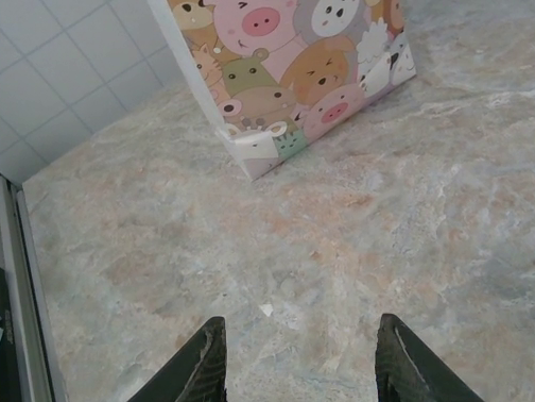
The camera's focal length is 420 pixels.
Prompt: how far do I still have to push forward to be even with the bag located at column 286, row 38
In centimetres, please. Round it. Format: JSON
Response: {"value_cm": 28}

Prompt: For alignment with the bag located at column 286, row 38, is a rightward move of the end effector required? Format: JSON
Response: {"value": false}

